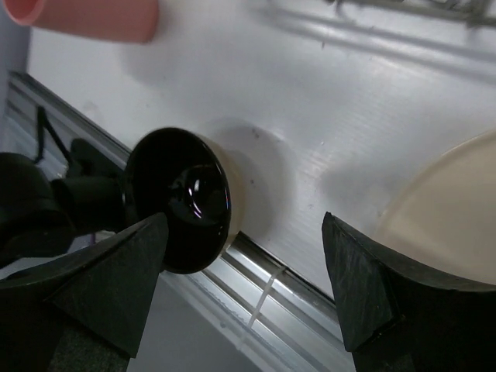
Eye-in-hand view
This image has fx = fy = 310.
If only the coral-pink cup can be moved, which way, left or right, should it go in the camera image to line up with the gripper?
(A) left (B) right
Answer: (B)
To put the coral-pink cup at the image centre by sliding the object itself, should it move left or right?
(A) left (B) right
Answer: (B)
